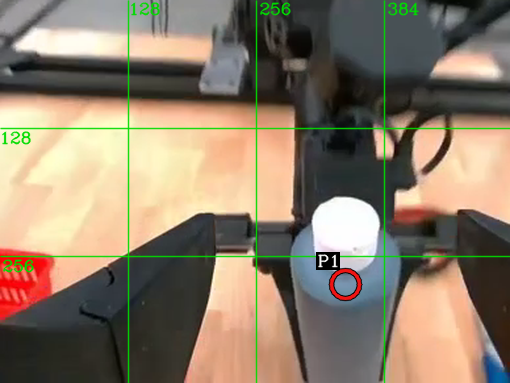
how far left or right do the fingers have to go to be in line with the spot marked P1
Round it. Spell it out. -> One centimetre right.
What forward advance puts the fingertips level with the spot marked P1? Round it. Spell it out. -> Five centimetres.
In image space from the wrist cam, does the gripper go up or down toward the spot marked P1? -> Down.
